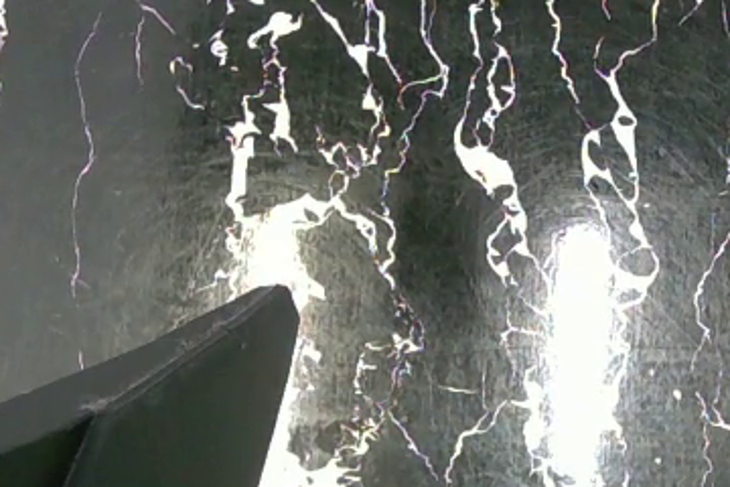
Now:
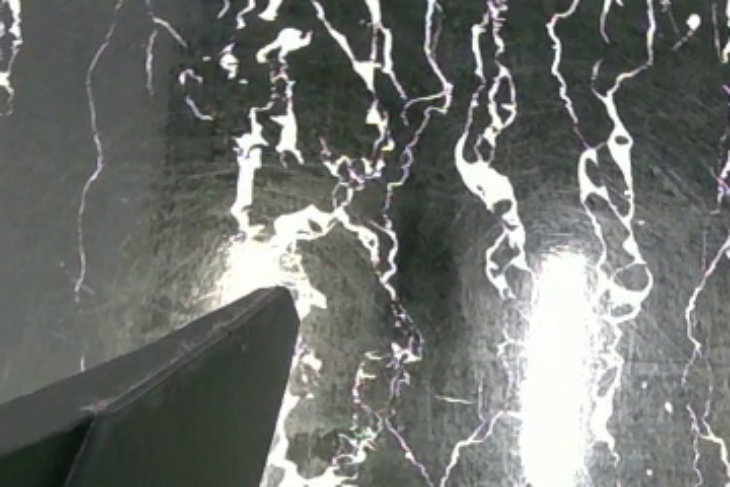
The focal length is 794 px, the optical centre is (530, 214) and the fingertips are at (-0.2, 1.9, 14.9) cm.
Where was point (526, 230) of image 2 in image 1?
[527, 215]
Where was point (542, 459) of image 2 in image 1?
[548, 448]
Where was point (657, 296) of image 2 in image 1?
[664, 281]
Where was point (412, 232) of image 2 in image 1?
[411, 219]
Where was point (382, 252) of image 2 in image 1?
[380, 241]
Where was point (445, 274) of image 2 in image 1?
[445, 262]
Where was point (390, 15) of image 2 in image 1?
out of view
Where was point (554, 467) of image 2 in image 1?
[560, 457]
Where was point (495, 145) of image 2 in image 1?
[494, 128]
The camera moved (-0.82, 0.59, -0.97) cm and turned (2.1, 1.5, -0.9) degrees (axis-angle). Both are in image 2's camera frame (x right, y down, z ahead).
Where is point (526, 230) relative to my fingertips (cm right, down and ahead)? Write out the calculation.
Same point in image 1: (527, 215)
Lens distortion: small
Without the rotation = (527, 215) rotated by (-2.1, -1.5, 0.9) degrees = (506, 244)
Shift in x = 506 - 526 = -20 px
Pixels from centre = 506 - 530 = -24 px
Depth = (focal length * move right - pixels from centre * move ahead) / shift = (794 * (-0.82) - (-24) * (-0.97)) / (-20) = (-651.08 - 23.28) / (-20) = -674.36 / (-20) = 33.7 cm
Right of the camera = (x - centre x) * depth / focal length = (526 - 530) * 33.7 / 794 = -0.2 cm
Down from the camera = (y - centre y) * depth / focal length = (230 - 214) * 33.7 / 794 = 0.7 cm
From the fingertips = (right, down, depth) - fingertips = (-0.2, 0.7, 33.7) - (-0.2, 1.9, 14.9) = (0.0, -1.2, 18.8) cm
Between the fingers? no
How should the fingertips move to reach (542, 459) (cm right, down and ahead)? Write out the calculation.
Same point in image 1: (548, 448)
Lens distortion: small
Without the rotation = (548, 448) rotated by (-2.1, -1.5, 0.9) degrees = (523, 480)
Shift in y = 480 - 459 = 21 px
Pixels from centre = 480 - 214 = 266 px
Depth = (focal length * move down - pixels from centre * move ahead) / shift = (794 * 0.59 - 266 * (-0.97)) / 21 = (468.46 - (-258.02)) / 21 = 726.48 / 21 = 34.6 cm
Right of the camera = (x - centre x) * depth / focal length = (542 - 530) * 34.6 / 794 = 0.5 cm
Down from the camera = (y - centre y) * depth / focal length = (459 - 214) * 34.6 / 794 = 10.7 cm
From the fingertips = (right, down, depth) - fingertips = (0.5, 10.7, 34.6) - (-0.2, 1.9, 14.9) = (0.7, 8.8, 19.7) cm
Between the fingers? no
